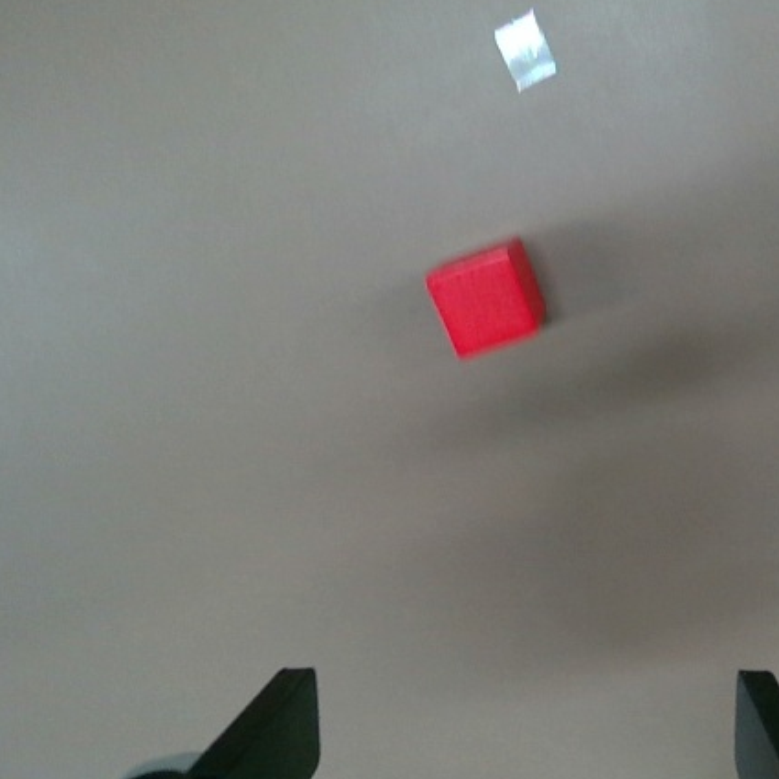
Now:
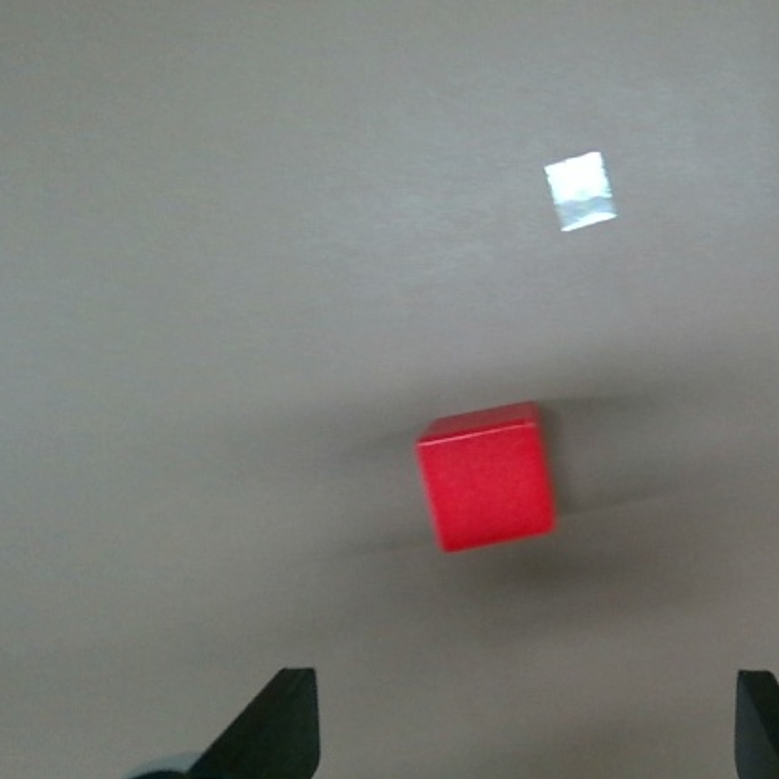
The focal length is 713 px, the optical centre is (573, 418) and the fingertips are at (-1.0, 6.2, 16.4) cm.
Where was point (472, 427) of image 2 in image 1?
[467, 263]
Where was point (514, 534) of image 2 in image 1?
[507, 338]
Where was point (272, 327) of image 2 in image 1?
[307, 205]
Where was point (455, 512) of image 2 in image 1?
[461, 327]
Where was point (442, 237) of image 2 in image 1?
[421, 110]
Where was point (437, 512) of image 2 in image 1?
[448, 329]
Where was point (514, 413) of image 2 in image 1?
[499, 248]
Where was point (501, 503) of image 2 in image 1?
[494, 316]
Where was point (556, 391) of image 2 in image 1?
[536, 226]
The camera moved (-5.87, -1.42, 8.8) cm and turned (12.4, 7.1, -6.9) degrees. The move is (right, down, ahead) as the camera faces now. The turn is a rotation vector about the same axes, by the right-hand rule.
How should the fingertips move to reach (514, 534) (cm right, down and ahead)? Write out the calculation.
Match in image 1: (507, 338)
Lens distortion: small
Without the rotation = (507, 338) rotated by (-12.4, -7.1, 6.9) degrees = (417, 480)
Parallax in x = 417 - 514 = -97 px
Pixels from centre = 417 - 573 = -156 px
Depth = (focal length * move right - pixels from centre * move ahead) / parallax = (713 * (-5.87) - (-156) * 8.8) / (-97) = (-4185.31 - (-1372.8)) / (-97) = -2812.51 / (-97) = 29.0 cm
Right of the camera = (x - centre x) * depth / focal length = (514 - 573) * 29.0 / 713 = -2.4 cm
Down from the camera = (y - centre y) * depth / focal length = (534 - 418) * 29.0 / 713 = 4.7 cm
Offset = (right, down, depth) - fingertips = (-2.4, 4.7, 29.0) - (-1.0, 6.2, 16.4) = (-1.4, -1.5, 12.6) cm
Would the fingertips close on that exact spot? no
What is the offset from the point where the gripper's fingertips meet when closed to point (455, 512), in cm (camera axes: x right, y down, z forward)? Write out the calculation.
Match in image 1: (461, 327)
Lens distortion: small
Without the rotation = (461, 327) rotated by (-12.4, -7.1, 6.9) degrees = (372, 463)
Parallax in x = 372 - 455 = -83 px
Pixels from centre = 372 - 573 = -201 px
Depth = (focal length * move right - pixels from centre * move ahead) / parallax = (713 * (-5.87) - (-201) * 8.8) / (-83) = (-4185.31 - (-1768.8)) / (-83) = -2416.51 / (-83) = 29.1 cm
Right of the camera = (x - centre x) * depth / focal length = (455 - 573) * 29.1 / 713 = -4.8 cm
Down from the camera = (y - centre y) * depth / focal length = (512 - 418) * 29.1 / 713 = 3.8 cm
Offset = (right, down, depth) - fingertips = (-4.8, 3.8, 29.1) - (-1.0, 6.2, 16.4) = (-3.8, -2.4, 12.7) cm
Would the fingertips close on that exact spot? no
